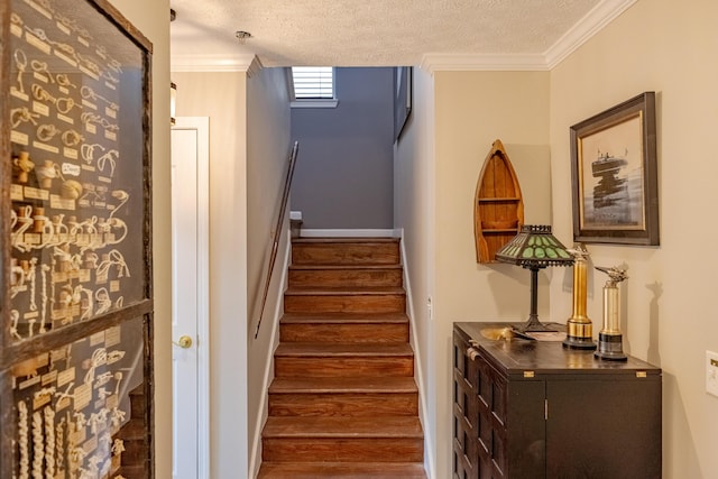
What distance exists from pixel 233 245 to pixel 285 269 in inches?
58.7

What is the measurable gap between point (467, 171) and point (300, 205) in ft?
10.4

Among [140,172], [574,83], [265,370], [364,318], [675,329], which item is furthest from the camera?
[364,318]

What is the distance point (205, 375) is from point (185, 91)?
4.91ft

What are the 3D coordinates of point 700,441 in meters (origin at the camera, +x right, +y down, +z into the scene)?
(1.02, 0.60, 1.46)

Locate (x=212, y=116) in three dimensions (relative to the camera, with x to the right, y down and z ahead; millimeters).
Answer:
(-769, -648, 2584)

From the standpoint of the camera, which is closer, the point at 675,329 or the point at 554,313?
the point at 675,329

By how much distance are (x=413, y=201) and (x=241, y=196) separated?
1373 millimetres

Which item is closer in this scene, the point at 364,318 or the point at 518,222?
the point at 518,222

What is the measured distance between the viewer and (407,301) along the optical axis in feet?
12.5

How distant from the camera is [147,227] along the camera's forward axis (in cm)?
123

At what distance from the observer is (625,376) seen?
1.60 metres

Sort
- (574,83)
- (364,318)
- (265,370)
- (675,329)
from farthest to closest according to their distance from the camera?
1. (364,318)
2. (265,370)
3. (574,83)
4. (675,329)

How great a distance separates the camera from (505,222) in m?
2.58

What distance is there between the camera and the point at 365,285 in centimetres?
418

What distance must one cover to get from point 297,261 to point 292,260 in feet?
0.17

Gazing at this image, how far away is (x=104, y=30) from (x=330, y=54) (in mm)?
1623

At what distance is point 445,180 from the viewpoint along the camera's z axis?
2594 mm

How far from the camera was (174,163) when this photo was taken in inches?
102

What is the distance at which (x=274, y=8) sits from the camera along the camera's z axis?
6.57 ft

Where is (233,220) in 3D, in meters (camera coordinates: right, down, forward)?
(-0.66, -0.10, 2.58)

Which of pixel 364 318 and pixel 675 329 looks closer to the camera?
pixel 675 329

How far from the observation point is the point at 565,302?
2.45 metres
